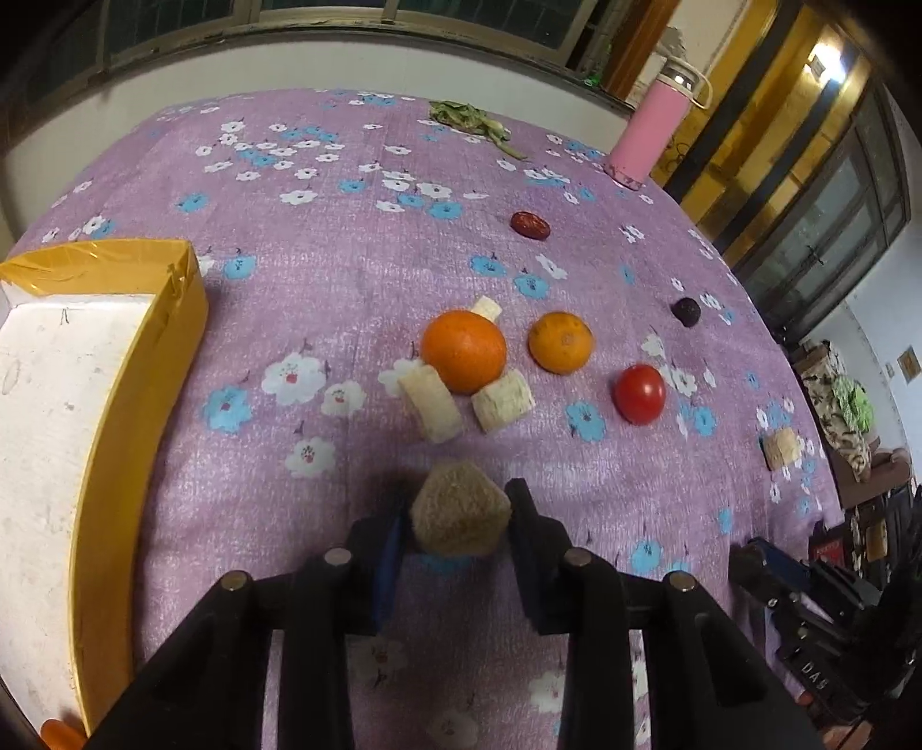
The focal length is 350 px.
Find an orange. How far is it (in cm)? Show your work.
Pixel: (465, 347)
Edges: (436, 317), (493, 380)
Size in pixels = √((493 − 436)² + (380 − 317)²) = 85 px
Real size ≈ 3.2 cm
Depth = focal length × real size / size in pixels = 350 × 3.2 / 85 = 13.2 cm
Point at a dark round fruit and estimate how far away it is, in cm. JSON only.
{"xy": [529, 225], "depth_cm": 22.7}
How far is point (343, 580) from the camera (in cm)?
6.8
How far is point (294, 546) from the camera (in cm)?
10.3
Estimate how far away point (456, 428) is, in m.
0.123
